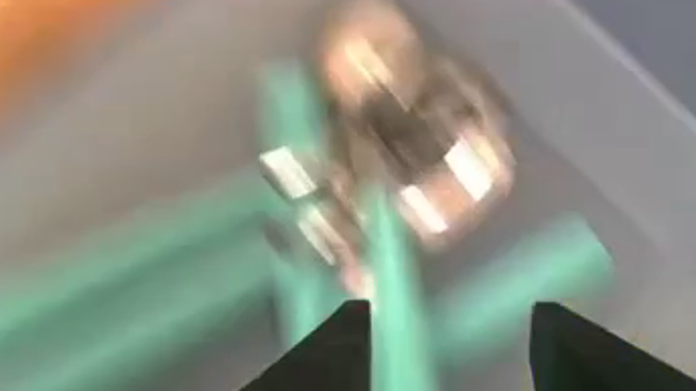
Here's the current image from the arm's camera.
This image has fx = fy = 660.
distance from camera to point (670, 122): 25 cm
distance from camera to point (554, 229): 24 cm
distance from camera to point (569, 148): 25 cm
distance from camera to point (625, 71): 26 cm
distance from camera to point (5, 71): 24 cm
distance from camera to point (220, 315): 22 cm
